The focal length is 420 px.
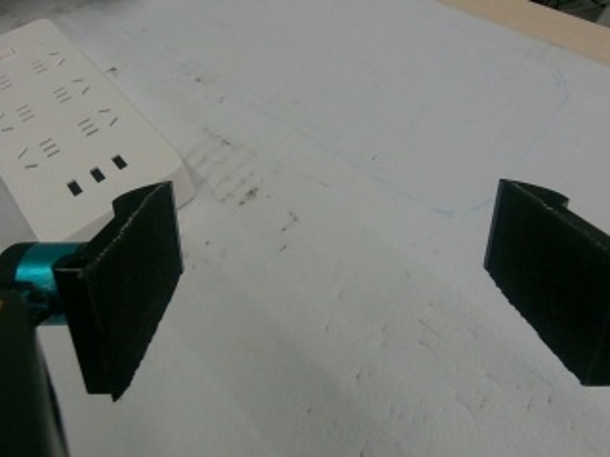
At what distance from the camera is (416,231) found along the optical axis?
0.239m

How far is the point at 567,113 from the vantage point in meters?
0.286

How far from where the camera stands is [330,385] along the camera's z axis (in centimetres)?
19.4

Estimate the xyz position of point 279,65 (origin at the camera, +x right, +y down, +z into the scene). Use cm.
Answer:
(-2.0, -12.9, 32.8)

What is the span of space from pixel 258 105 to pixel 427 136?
122mm

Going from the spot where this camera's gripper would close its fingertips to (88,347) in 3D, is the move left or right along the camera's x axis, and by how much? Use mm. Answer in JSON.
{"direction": "left", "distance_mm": 46}

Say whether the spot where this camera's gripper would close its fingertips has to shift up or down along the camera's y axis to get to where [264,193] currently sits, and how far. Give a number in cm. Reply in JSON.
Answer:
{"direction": "up", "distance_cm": 2.8}

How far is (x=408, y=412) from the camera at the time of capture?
187 mm

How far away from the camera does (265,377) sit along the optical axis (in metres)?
0.197

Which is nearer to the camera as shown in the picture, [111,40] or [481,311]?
[481,311]

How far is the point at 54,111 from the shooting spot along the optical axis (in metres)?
0.264

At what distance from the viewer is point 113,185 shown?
22.7 cm

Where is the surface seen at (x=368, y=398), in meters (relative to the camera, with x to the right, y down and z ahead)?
(0.029, 0.079, 0.191)

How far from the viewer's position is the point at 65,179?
232mm

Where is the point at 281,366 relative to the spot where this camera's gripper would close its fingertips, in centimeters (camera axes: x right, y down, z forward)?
(-1.9, 6.0, 8.8)

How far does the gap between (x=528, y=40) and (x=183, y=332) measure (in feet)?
1.114

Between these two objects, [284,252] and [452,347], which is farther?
[284,252]

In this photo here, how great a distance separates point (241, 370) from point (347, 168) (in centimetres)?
13.9

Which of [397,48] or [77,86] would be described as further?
[397,48]

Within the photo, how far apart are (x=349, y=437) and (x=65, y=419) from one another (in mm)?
131

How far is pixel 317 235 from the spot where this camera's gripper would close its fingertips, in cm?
12.8

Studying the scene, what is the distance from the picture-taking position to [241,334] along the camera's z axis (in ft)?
0.687

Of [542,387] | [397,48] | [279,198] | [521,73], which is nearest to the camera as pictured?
[542,387]

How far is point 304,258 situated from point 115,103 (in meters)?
0.160

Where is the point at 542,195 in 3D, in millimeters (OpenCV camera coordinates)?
(54, -8, 94)

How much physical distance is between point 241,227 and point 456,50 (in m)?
0.229

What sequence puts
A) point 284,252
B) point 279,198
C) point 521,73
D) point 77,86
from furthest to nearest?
point 521,73 → point 77,86 → point 279,198 → point 284,252
